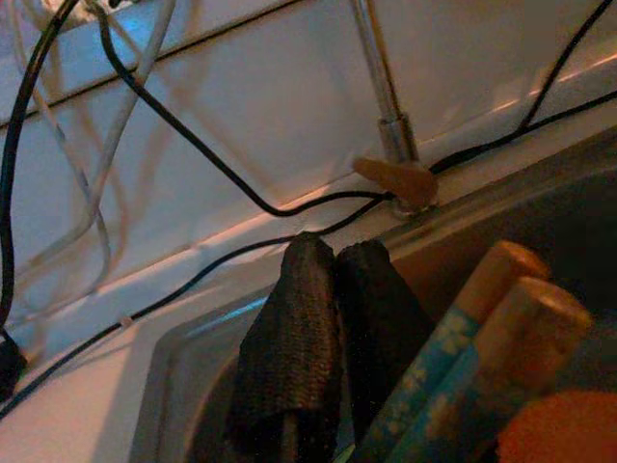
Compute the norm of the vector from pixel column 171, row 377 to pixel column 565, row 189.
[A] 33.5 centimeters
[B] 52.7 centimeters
A
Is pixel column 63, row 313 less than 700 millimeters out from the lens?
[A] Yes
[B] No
A
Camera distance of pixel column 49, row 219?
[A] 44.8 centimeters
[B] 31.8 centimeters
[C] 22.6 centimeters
B
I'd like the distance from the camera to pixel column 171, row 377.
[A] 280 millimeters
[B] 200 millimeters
A
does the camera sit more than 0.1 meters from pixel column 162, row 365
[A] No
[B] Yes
B
